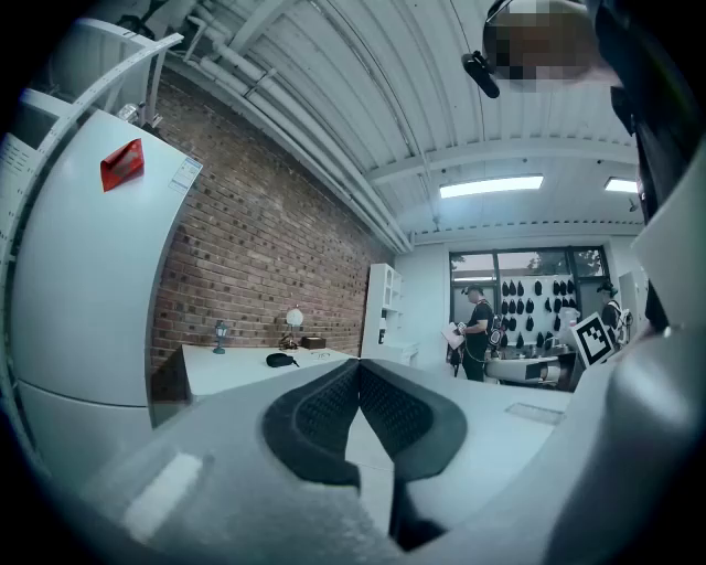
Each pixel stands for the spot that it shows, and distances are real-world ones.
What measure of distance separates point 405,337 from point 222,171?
3415mm

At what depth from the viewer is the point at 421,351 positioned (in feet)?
9.032

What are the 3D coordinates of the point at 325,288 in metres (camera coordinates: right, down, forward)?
(-0.345, 0.154, 1.830)

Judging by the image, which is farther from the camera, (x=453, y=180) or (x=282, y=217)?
(x=453, y=180)

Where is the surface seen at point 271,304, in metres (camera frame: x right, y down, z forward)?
(-0.703, 0.243, 1.277)

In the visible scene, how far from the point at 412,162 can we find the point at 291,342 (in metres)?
2.238

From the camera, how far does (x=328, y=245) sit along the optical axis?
188.6 cm

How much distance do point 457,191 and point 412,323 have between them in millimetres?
2334

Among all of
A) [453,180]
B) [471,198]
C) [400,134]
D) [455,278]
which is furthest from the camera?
[455,278]

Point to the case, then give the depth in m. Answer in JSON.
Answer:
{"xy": [280, 359], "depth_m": 0.874}

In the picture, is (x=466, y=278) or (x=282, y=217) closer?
(x=282, y=217)

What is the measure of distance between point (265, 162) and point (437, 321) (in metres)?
3.354

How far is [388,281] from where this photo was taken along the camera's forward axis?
2.503 meters

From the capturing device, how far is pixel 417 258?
3.343m

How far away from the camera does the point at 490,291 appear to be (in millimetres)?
2678

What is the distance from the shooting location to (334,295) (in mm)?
1952

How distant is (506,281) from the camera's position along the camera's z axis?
256.1 centimetres

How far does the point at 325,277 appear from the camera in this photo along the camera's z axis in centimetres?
183.7
